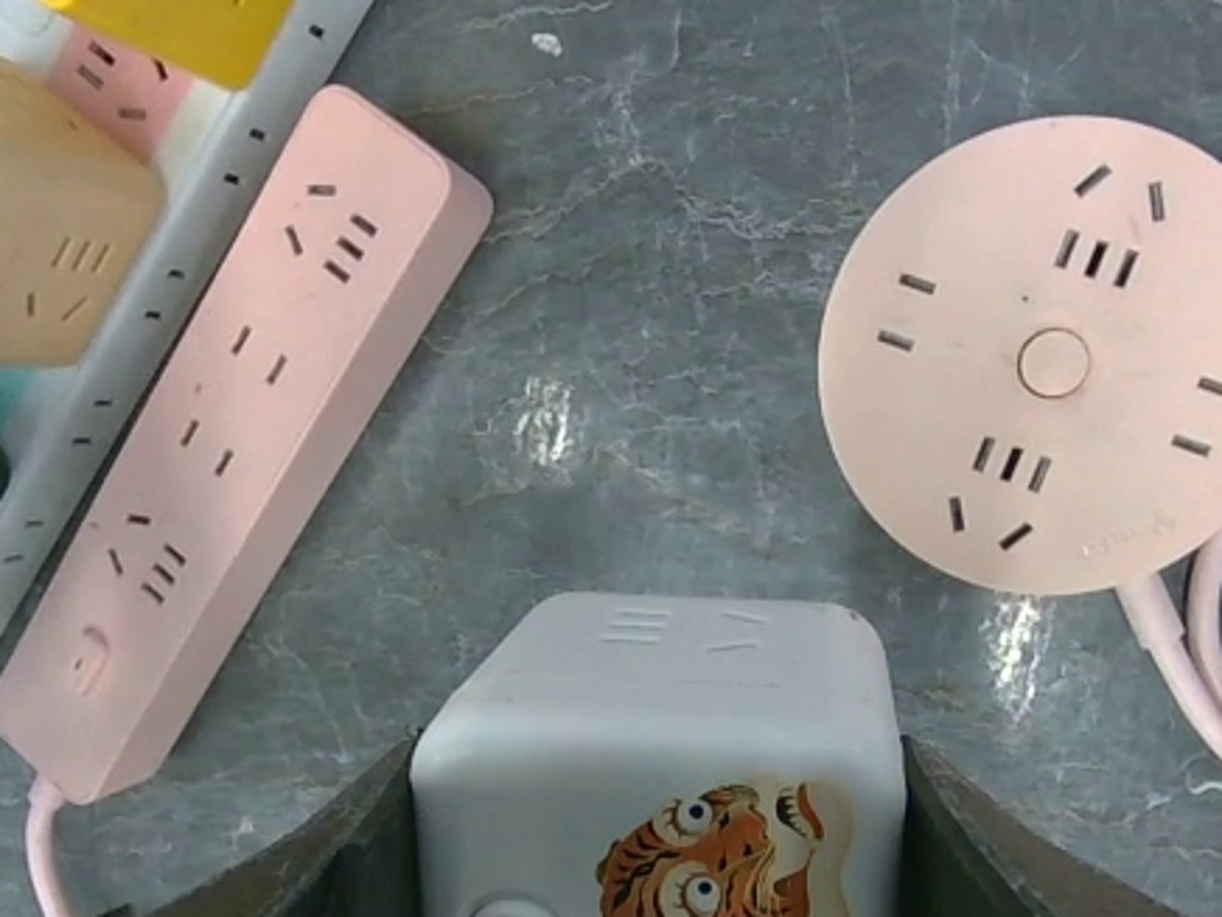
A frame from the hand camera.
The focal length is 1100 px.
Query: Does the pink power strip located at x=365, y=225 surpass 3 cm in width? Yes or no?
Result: Yes.
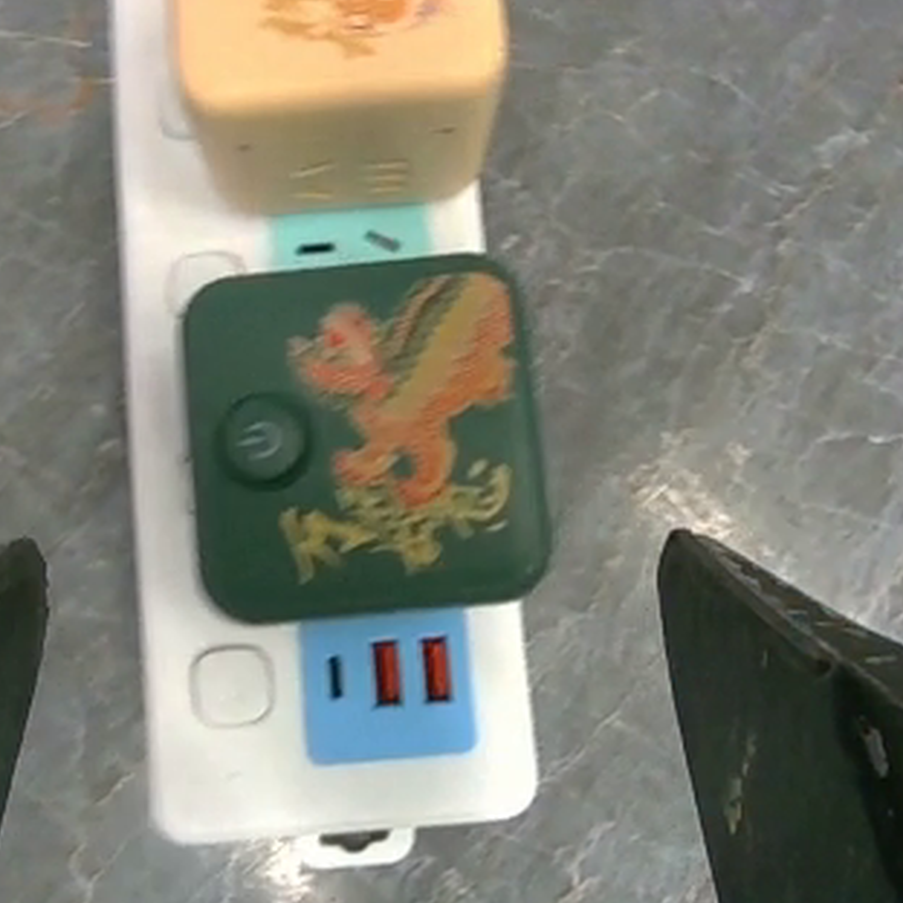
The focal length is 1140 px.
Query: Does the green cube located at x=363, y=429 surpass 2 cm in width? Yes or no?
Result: Yes.
